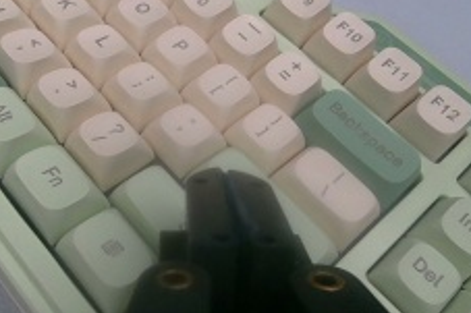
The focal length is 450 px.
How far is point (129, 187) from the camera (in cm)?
11.1
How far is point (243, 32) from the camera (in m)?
0.14
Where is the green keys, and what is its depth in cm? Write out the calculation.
Pixel: (152, 197)
Edges: (132, 223), (177, 183)
Span in the image = √((177 − 132)² + (223 − 183)²) = 60 px
True span ≈ 1.5 cm
Distance = focal length × true span / span in the image = 450 × 1.5 / 60 = 11.2 cm
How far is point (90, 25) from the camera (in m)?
0.14
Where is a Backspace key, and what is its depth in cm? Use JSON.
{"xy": [357, 139], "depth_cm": 12.7}
